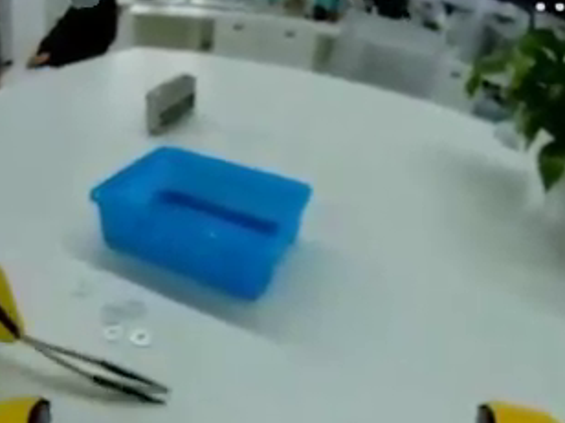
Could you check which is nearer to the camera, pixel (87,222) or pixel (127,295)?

pixel (127,295)

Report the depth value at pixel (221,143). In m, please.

0.557

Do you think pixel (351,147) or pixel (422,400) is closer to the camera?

pixel (422,400)

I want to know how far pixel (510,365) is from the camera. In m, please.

0.276

